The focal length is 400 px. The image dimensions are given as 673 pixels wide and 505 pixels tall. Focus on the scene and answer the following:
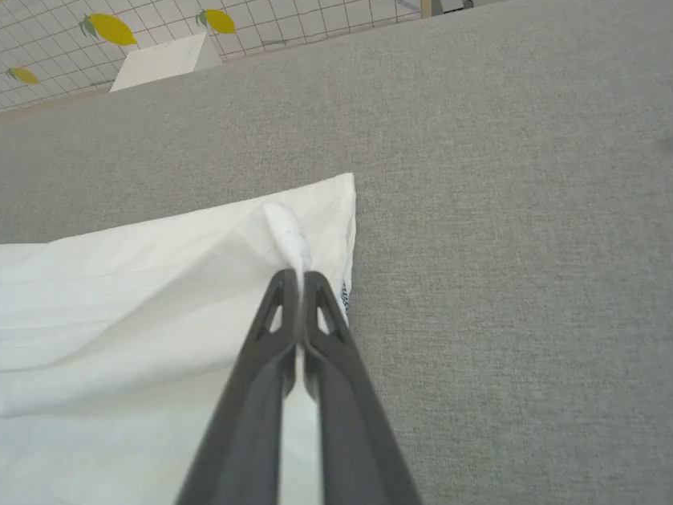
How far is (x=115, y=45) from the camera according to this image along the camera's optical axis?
2.869 ft

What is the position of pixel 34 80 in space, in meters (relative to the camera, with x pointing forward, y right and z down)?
(0.965, -0.824, -0.472)

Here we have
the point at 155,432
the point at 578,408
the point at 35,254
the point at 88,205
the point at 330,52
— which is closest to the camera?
the point at 578,408

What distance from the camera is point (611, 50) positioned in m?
0.288

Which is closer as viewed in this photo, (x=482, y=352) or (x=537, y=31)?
(x=482, y=352)

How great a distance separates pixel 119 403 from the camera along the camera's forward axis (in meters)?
0.217

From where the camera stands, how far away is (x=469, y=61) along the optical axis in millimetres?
310

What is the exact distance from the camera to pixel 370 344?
0.706ft

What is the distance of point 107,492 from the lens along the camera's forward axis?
0.205 m

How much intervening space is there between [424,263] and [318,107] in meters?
0.161

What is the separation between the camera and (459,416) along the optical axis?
0.194 metres

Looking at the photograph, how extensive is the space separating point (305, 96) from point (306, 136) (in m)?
0.049

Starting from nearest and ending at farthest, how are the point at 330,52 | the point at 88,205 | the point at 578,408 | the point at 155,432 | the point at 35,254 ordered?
the point at 578,408, the point at 155,432, the point at 35,254, the point at 88,205, the point at 330,52

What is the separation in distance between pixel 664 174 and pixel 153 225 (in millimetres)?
313

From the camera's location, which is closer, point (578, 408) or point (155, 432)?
point (578, 408)

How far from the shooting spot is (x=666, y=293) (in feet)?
0.664

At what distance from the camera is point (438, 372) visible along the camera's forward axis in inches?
8.02

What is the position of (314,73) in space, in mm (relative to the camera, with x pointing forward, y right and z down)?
(340, -19, -155)

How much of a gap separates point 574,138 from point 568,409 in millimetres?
158

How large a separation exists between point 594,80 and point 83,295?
0.357m

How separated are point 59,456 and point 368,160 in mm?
271

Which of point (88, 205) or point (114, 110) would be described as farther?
point (114, 110)

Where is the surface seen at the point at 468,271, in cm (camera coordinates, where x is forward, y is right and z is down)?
(22.4, 7.0, 1.0)
